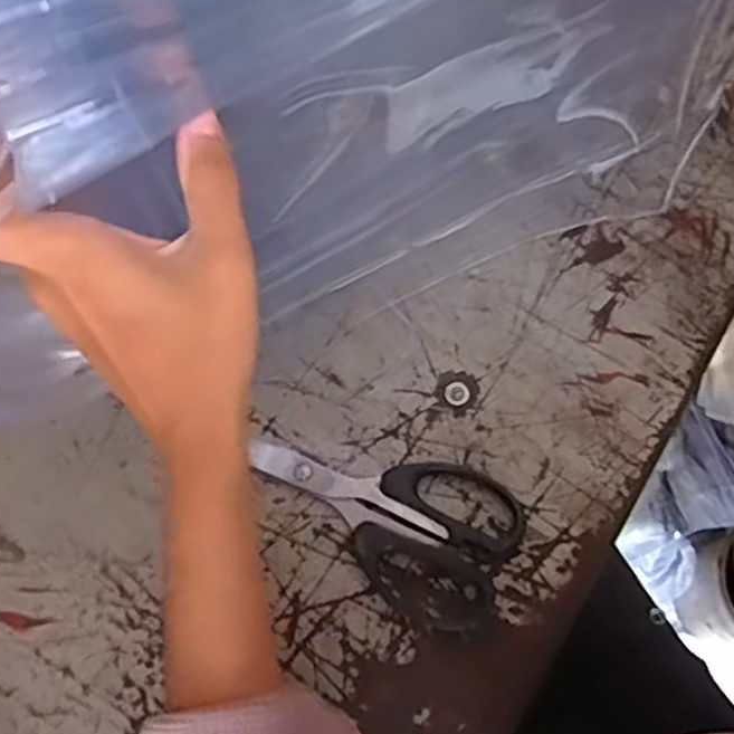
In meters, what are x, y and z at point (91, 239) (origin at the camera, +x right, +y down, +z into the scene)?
(-0.086, -0.039, 0.258)

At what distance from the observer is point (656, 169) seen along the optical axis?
0.46 meters

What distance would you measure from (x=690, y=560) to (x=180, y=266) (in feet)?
3.27

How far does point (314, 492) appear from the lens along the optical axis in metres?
0.39

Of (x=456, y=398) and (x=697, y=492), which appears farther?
(x=697, y=492)

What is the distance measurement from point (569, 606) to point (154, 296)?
0.24 m

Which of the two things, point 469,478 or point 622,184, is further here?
point 622,184

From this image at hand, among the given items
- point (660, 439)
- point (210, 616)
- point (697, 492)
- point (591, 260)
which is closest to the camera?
point (210, 616)

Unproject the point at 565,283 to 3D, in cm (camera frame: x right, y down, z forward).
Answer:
(10.7, -4.5, 43.8)

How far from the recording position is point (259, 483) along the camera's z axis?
1.297 feet

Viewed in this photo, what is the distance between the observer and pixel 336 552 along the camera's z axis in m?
0.38

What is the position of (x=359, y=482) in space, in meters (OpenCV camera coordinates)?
(-0.004, 0.055, 0.391)

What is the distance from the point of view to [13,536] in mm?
393

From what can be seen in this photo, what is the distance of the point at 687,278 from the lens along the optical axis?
0.44 meters

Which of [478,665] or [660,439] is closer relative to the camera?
[478,665]

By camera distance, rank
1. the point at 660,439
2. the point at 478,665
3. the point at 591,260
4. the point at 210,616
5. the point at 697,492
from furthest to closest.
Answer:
the point at 697,492, the point at 591,260, the point at 660,439, the point at 478,665, the point at 210,616

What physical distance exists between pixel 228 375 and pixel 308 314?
16.2cm

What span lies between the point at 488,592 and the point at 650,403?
0.13m

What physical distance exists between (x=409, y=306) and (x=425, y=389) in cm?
4.8

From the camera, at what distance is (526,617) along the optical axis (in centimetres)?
37.2

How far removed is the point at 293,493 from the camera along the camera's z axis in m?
0.40

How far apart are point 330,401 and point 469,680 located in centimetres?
14.9

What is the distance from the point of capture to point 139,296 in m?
0.26
